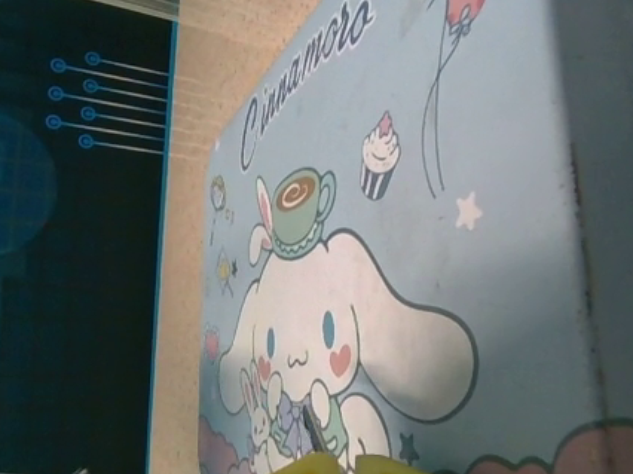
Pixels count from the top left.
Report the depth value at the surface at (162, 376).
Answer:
The distance from the camera to the surface at (162, 376) is 63.8 centimetres.
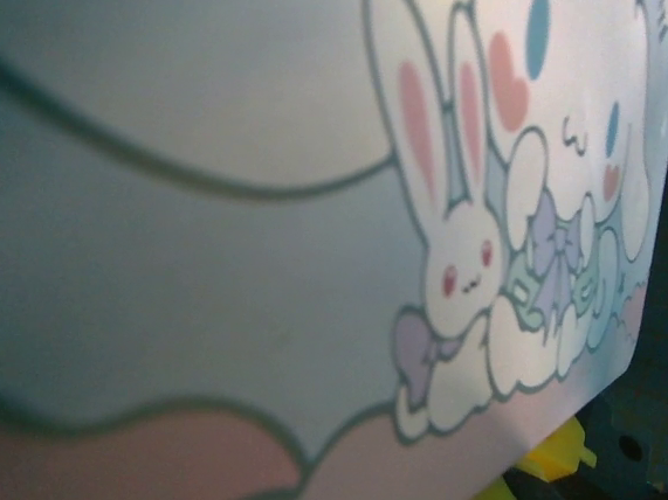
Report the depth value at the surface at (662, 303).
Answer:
The distance from the camera to the surface at (662, 303) is 53.6 centimetres.
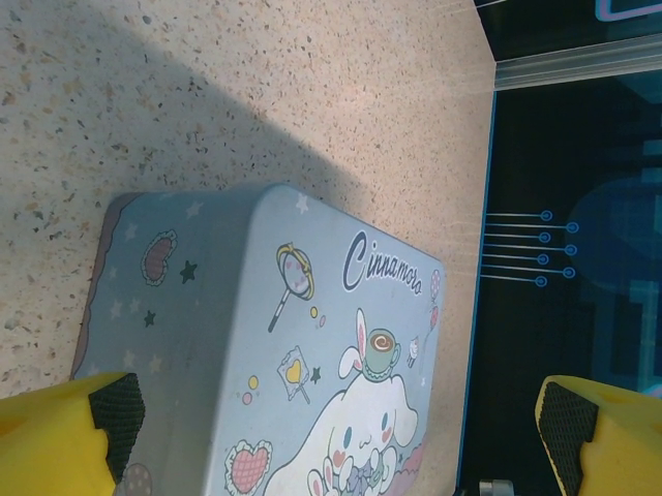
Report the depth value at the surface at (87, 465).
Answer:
The distance from the camera to the surface at (87, 465) is 7.6 centimetres.
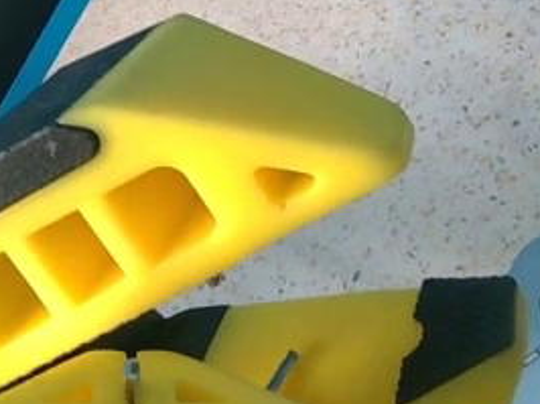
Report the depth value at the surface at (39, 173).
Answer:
The distance from the camera to the surface at (39, 173) is 8.9 centimetres.
